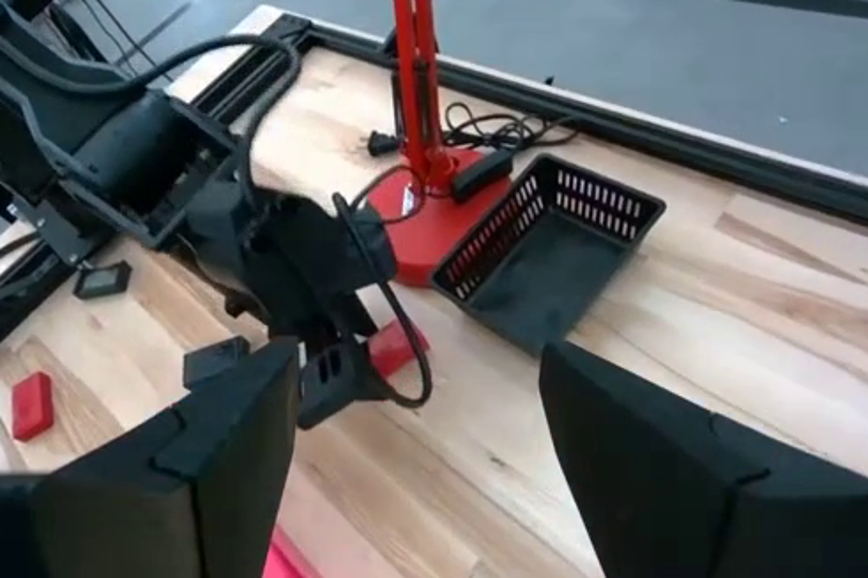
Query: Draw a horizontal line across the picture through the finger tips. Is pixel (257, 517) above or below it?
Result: below
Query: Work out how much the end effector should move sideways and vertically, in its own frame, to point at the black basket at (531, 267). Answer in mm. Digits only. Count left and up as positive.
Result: (-126, -118)
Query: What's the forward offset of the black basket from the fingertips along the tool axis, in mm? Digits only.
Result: 360
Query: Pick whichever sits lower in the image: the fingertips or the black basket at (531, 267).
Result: the fingertips
